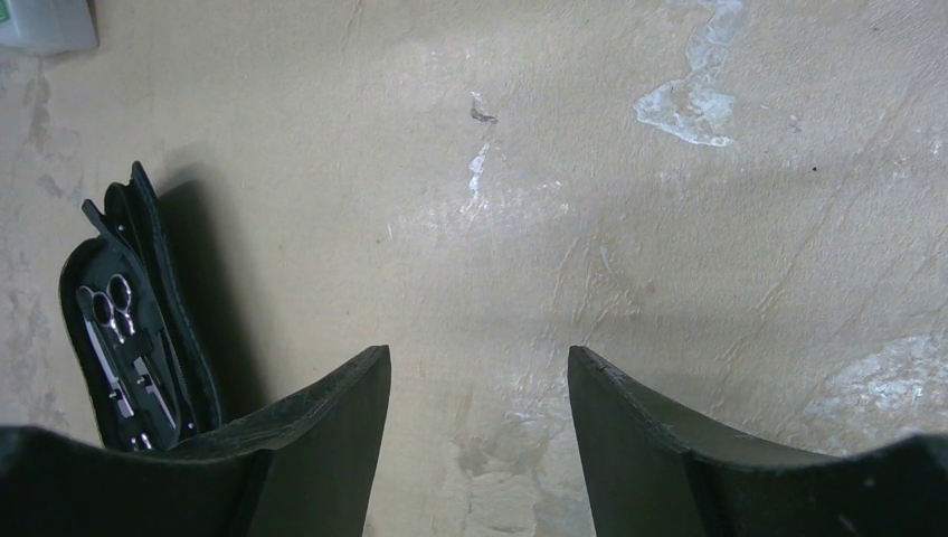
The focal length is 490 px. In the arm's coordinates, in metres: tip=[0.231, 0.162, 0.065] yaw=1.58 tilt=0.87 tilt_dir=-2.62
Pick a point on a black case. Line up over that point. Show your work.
Black case: pixel (140, 422)
Spot straight below the gripper: (545, 331)
Gap right in the image ≈ -0.298 m
Gap up in the image ≈ -0.093 m
Image right, in the arm's axes = (cos(yaw), sin(yaw)) = (cos(1.58), sin(1.58)) = (-0.009, 1.000)
Image up, in the arm's axes = (-sin(yaw), cos(yaw)) = (-1.000, -0.009)
Move = gap right × image right + gap up × image up = -0.298 × (-0.009, 1.000) + (-0.093) × (-1.000, -0.009) = (0.096, -0.297) m
New position = tip + move = (0.231, 0.162) + (0.096, -0.297) = (0.327, -0.135) m
Length of the move = √(0.096² + (-0.297)²) = 0.312 m
Lined up already (within 0.02 m)? 0.312 ≥ 0.02, so no
